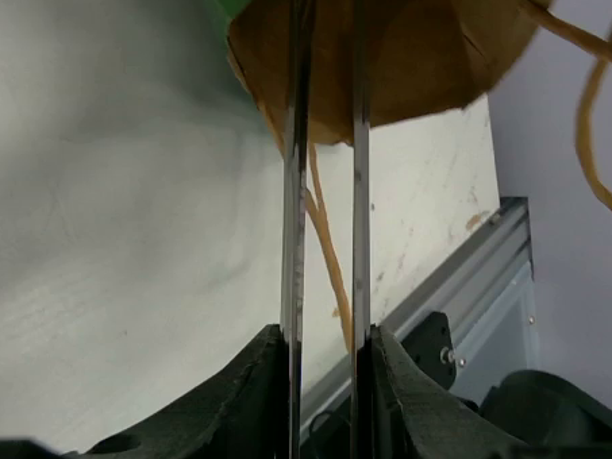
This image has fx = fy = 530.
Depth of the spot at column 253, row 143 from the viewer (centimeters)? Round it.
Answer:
Roughly 28 centimeters from the viewpoint.
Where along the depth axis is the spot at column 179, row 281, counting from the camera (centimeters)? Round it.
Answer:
The spot at column 179, row 281 sits about 25 centimeters away.
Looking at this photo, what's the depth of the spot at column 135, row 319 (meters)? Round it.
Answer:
The spot at column 135, row 319 sits about 0.24 meters away.
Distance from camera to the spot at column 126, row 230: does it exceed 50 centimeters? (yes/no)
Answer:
no
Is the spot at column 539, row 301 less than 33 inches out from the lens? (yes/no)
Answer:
yes
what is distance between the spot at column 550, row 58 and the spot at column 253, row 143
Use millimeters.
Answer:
~333 millimeters
